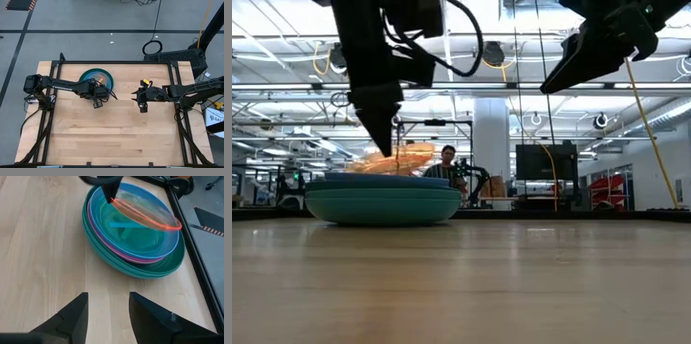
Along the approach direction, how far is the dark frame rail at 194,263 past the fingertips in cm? 32.2 cm.
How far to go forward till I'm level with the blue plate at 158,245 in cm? 23.6 cm.
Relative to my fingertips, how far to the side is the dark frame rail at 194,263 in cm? 25.9 cm right.
